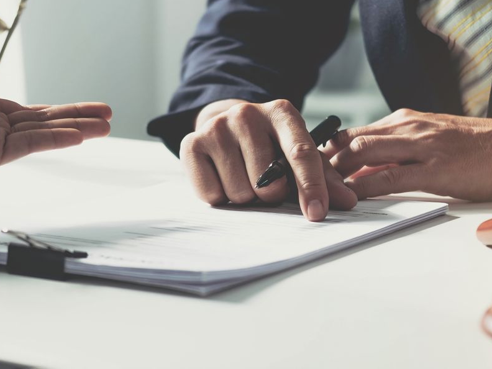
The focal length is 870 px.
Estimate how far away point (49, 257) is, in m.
0.659
